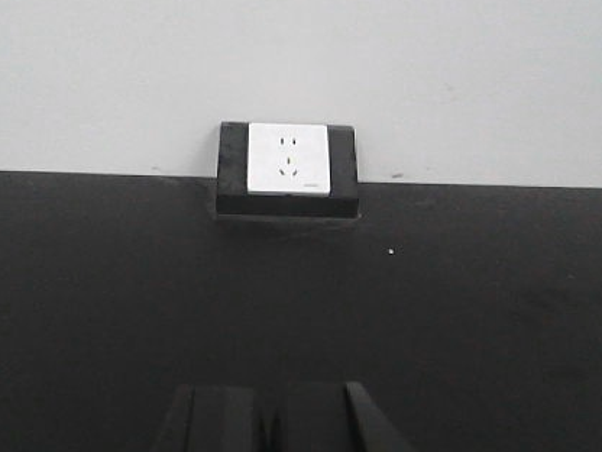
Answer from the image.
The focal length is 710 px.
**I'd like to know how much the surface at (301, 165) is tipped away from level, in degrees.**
31

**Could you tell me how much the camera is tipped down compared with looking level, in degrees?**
29

